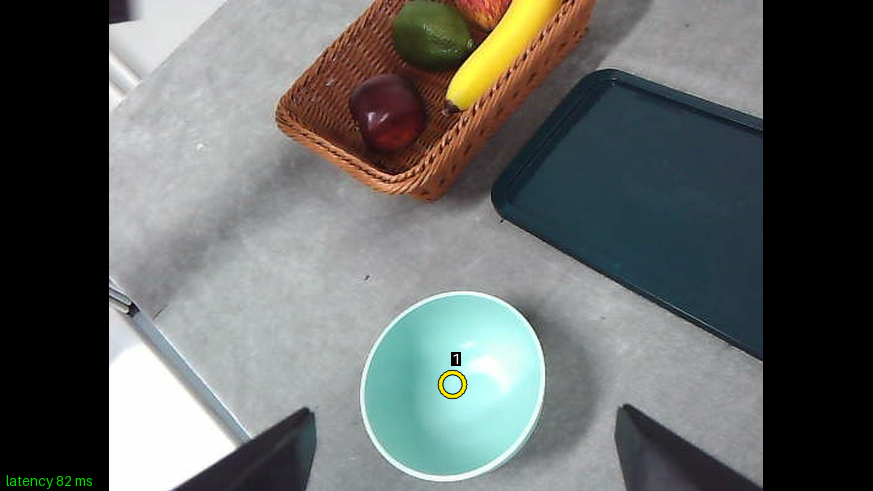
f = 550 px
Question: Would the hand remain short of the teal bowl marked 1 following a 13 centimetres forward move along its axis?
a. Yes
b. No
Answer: a

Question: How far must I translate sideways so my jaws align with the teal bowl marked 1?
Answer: 0.9 centimetres to the left

